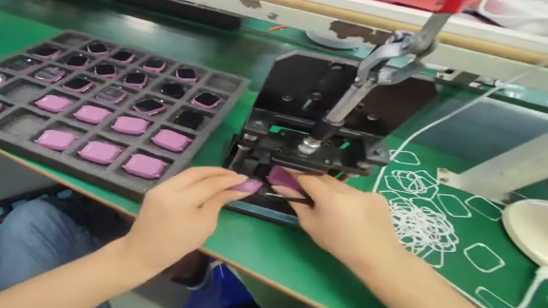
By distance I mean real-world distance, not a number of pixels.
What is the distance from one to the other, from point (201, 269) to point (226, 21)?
894 millimetres

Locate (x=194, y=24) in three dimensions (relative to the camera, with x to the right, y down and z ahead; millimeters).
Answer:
(-234, -518, 845)

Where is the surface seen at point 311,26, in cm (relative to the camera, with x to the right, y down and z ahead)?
(4.8, -22.3, 41.0)

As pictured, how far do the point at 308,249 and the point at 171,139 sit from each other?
0.832 feet

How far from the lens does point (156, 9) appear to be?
836mm

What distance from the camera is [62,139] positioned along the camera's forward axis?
0.354m

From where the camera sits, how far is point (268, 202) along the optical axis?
42.0 centimetres

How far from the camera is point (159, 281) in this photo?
780 millimetres

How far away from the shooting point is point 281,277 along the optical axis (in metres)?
0.380

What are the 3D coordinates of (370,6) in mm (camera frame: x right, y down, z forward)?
(112, -235, 387)

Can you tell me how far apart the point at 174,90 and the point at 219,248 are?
337 millimetres

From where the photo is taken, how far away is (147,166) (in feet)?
1.212

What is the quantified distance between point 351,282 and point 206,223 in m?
0.206

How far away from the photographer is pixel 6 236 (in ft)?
1.336

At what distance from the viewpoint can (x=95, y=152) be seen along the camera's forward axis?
1.178 feet

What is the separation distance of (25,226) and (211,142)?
0.361 metres

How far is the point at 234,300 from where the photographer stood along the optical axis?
26.13 inches
